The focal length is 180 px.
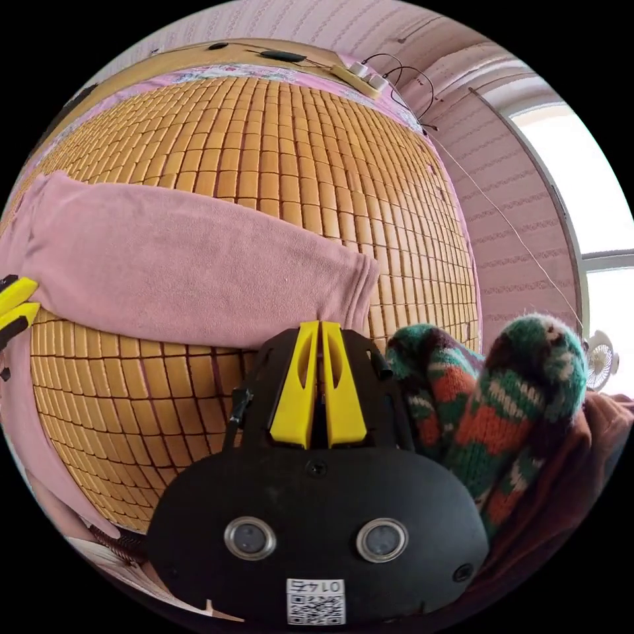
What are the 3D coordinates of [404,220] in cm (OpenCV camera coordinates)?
(13.4, -15.9, 23.8)

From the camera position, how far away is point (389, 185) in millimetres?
233

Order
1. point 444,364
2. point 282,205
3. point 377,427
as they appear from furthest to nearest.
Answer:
point 282,205 > point 444,364 > point 377,427

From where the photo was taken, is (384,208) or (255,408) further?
(384,208)

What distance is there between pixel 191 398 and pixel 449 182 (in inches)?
25.80

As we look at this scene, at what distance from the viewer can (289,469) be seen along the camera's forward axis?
44 mm

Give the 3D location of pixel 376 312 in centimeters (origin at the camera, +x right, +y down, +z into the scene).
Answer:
(6.9, -1.5, 21.0)

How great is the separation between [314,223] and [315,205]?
2.5cm

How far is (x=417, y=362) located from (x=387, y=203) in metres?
0.224

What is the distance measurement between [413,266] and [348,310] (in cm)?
13.9

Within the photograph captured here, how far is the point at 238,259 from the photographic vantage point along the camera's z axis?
0.142 meters

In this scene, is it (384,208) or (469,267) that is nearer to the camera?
(384,208)

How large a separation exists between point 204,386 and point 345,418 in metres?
0.131

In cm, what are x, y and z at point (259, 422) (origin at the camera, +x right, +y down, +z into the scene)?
(-2.2, 3.7, 6.2)

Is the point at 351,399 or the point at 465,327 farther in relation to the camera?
the point at 465,327

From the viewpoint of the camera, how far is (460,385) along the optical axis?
0.101 m

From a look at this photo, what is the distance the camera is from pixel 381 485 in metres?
0.039

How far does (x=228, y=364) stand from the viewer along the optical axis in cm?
14.7

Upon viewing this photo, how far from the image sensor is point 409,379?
133 mm

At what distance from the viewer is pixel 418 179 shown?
0.265 metres

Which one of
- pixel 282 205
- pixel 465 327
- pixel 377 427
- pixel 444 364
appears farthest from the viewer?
pixel 465 327

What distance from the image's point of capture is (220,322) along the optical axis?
14.0cm

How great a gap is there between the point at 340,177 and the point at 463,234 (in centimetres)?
33.4
